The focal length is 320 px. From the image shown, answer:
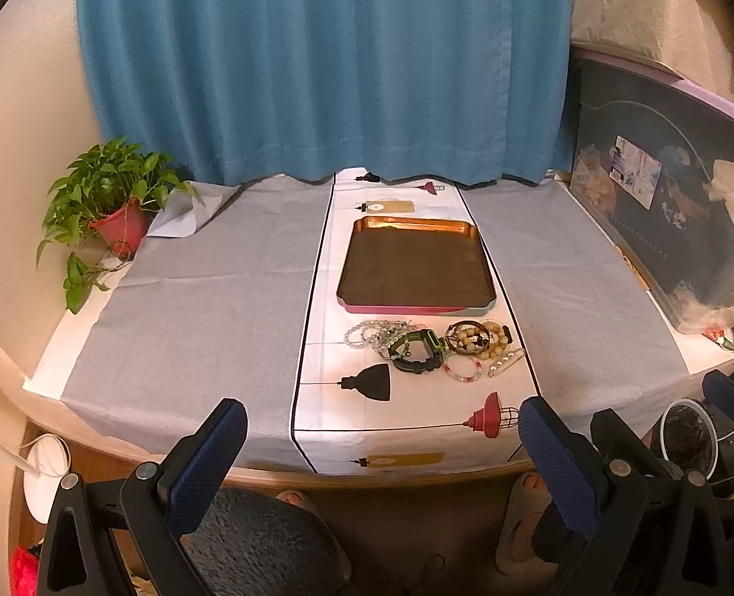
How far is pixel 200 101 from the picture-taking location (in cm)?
63.3

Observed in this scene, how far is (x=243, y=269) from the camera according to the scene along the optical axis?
59.9cm

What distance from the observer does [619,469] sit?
58mm

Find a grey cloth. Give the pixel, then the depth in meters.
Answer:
[216, 286], 0.570 meters

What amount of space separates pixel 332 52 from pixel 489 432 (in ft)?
2.711

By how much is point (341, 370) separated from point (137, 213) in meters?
0.642

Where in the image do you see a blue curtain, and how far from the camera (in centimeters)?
(326,66), 61.8 centimeters

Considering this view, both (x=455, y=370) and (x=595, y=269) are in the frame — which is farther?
(x=595, y=269)

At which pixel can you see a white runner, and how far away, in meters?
(326,370), 0.430 meters

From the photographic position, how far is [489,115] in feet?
2.044

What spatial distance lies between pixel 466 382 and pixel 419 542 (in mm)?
570

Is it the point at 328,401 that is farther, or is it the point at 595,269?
the point at 595,269

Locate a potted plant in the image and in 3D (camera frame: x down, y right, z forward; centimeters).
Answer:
(117, 213), at (-20.1, -58.8, 57.0)

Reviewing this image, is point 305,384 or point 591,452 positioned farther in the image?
point 305,384

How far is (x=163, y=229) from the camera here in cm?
70.0

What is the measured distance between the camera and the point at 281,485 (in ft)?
2.334

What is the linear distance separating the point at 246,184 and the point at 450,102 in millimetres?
605

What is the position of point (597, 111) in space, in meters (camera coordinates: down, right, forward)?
(-0.471, 0.561, 0.543)

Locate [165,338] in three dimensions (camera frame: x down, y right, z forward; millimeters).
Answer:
(69, -354, 485)

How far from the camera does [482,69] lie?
0.542 meters

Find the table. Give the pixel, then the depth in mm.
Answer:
[189,306], 536 mm

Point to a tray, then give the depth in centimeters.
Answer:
[415, 267], 57.3 centimeters

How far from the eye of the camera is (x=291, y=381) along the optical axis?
1.380 feet
